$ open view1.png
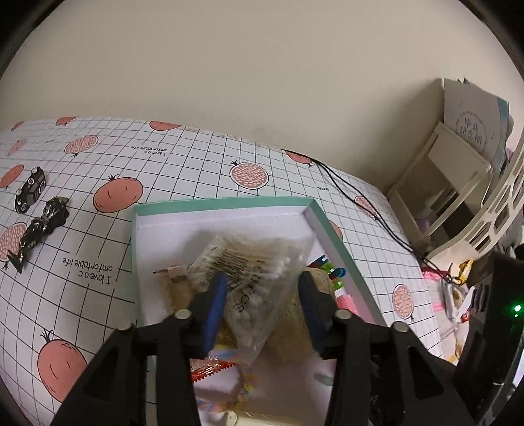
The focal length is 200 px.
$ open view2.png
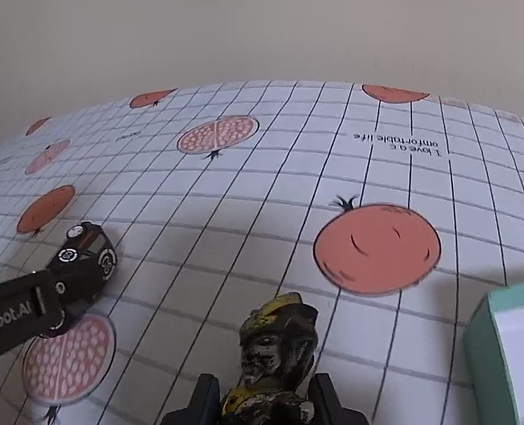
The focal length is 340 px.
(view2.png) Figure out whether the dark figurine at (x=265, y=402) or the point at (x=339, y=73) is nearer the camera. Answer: Pretty sure it's the dark figurine at (x=265, y=402).
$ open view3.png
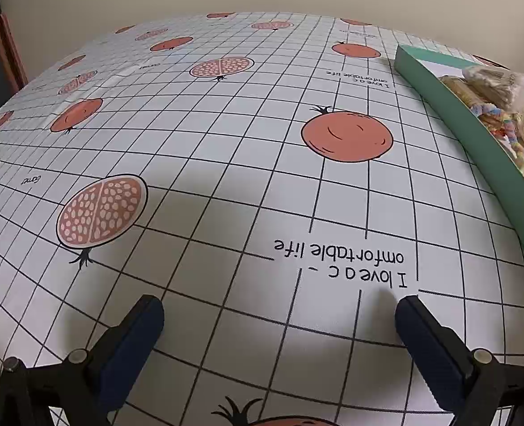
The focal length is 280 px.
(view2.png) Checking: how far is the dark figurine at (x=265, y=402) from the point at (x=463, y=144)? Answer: My estimate is 242 mm.
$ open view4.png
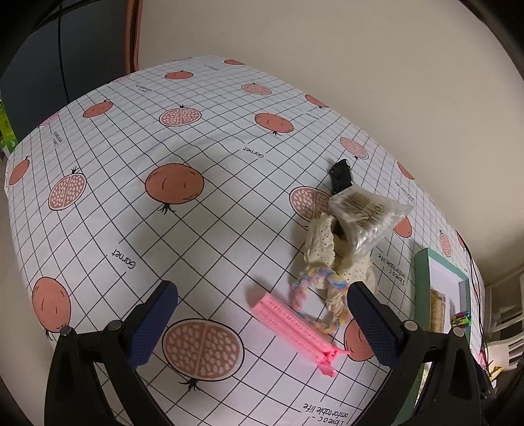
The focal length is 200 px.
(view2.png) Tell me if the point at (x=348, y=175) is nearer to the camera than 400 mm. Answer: yes
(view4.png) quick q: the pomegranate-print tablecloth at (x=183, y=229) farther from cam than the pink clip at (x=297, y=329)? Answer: yes
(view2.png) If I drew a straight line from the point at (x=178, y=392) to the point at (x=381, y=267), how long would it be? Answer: Just about 115 mm.
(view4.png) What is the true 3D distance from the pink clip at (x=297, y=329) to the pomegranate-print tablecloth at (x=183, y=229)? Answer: Roughly 144 mm in a straight line.
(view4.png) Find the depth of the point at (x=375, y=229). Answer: Maybe 176 mm.
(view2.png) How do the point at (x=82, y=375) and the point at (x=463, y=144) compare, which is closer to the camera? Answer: Going with the point at (x=82, y=375).
